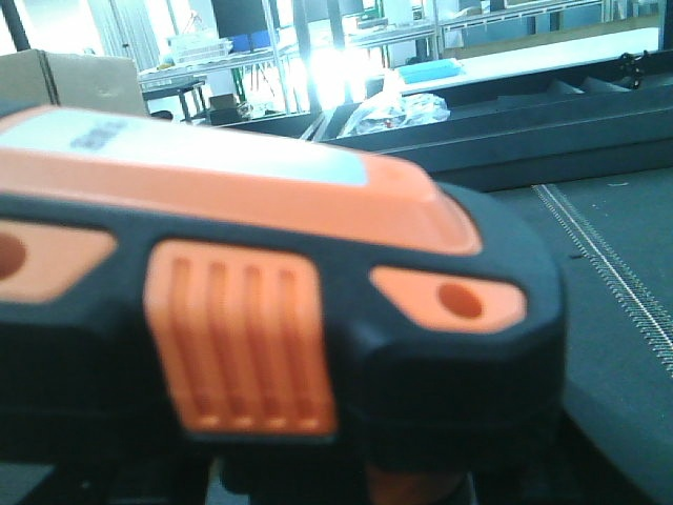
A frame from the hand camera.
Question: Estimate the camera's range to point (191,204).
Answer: 6.9 centimeters

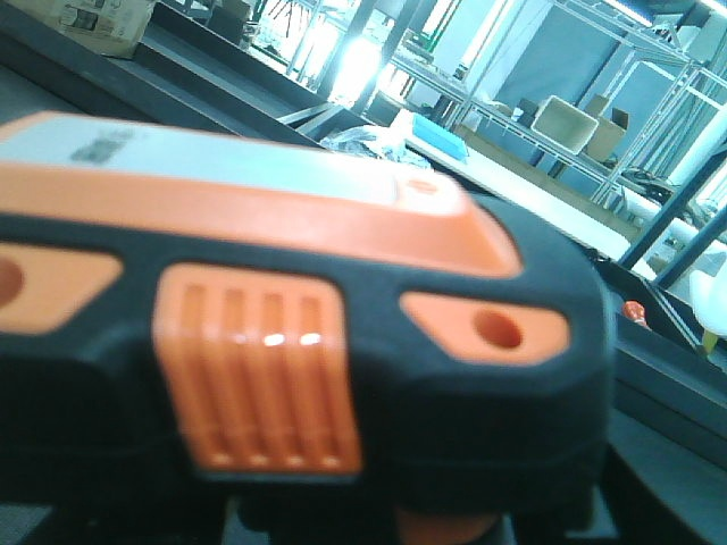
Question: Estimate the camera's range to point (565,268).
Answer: 7.1 centimeters

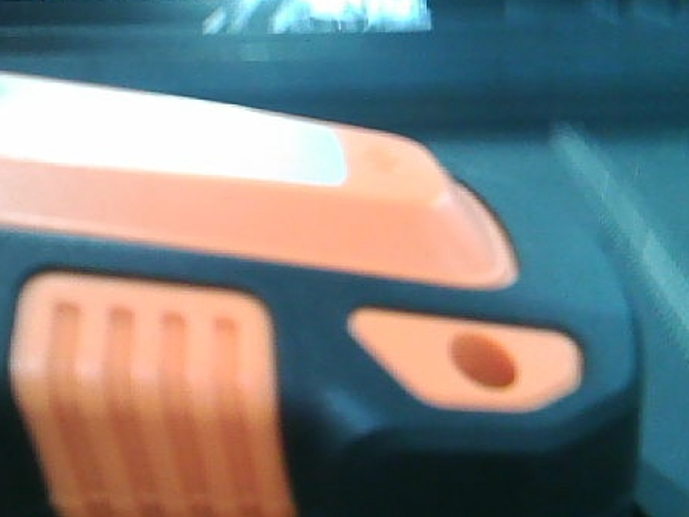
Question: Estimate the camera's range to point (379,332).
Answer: 6.6 centimeters

